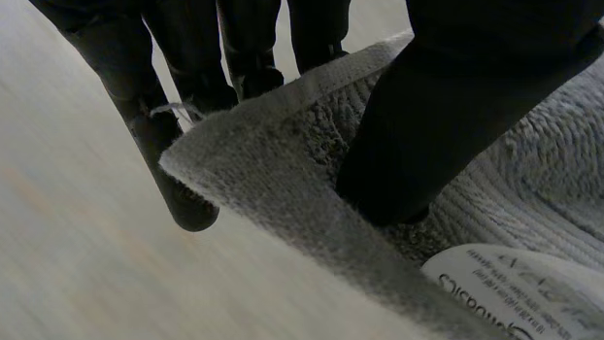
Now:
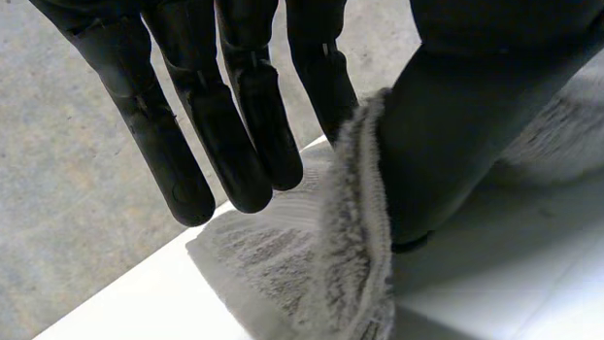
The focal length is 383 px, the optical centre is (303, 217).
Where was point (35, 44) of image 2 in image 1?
[240, 293]
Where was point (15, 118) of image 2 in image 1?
out of view
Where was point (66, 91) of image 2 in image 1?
[271, 329]
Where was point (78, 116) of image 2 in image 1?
out of view
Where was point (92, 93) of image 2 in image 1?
[293, 323]
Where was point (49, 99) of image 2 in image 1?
out of view
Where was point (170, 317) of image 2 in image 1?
out of view
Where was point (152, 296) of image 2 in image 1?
out of view
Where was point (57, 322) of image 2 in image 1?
out of view
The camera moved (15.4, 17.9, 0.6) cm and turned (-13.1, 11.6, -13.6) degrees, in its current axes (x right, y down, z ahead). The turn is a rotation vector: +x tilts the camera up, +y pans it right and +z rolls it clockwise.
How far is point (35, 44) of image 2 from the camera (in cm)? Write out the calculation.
In image 1: (240, 293)
Lens distortion: small
With the camera's turn undone = (240, 293) rotated by (13.1, -11.6, 13.6) degrees = (152, 180)
Shift in y = 180 - 44 = 136 px
Pixels from centre = 180 - 217 = -37 px
Depth = (focal length * move down - pixels from centre * move ahead) / shift = (383 * 17.9 - (-37) * 0.6) / 136 = (6855.7 - (-22.2)) / 136 = 6877.9 / 136 = 50.6 cm
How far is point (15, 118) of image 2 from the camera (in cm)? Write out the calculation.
In image 1: out of view, so can't triangulate
Depth ~ 49.6 cm
